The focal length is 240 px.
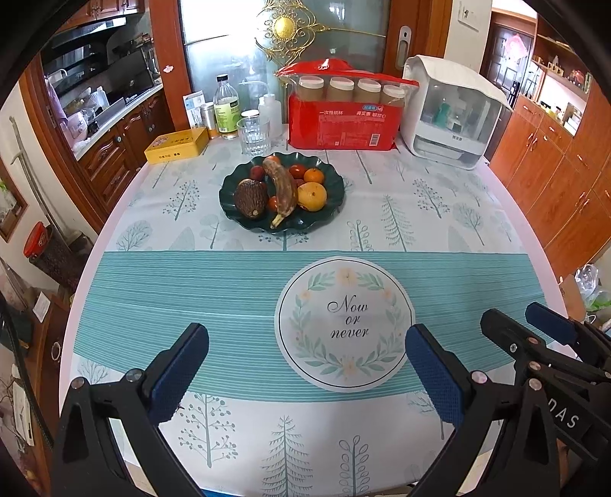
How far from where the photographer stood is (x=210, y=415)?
236mm

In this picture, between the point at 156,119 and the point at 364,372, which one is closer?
the point at 364,372

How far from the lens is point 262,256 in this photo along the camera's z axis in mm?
374

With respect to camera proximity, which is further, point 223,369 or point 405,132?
point 405,132

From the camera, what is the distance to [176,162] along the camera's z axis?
1.795ft

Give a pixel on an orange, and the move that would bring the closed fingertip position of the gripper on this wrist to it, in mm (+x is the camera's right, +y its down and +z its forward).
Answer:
(312, 196), offset (15, -141, 258)

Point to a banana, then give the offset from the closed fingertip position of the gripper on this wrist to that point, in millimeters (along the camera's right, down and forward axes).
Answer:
(285, 187), offset (-32, -155, 249)

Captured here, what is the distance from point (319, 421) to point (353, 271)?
8.88 inches

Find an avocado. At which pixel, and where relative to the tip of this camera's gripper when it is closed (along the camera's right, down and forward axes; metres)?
(250, 199), offset (-0.088, -0.133, 0.243)

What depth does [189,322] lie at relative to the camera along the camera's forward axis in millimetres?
308

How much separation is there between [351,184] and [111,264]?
0.54 m

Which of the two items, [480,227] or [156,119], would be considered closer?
[480,227]

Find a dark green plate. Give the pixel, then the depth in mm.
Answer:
(332, 212), 395 mm

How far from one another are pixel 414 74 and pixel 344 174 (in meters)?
0.37

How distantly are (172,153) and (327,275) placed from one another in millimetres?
545

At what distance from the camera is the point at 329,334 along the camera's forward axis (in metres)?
0.30

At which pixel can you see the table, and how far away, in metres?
(439, 214), 0.440 metres

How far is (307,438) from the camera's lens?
8.90 inches

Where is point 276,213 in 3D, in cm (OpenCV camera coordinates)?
(-5.0, -8.2, 41.8)

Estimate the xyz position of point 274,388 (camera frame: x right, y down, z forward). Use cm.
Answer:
(-3.7, 16.4, 26.3)

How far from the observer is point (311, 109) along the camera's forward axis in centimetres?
44.6

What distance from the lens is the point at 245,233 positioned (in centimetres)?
40.1
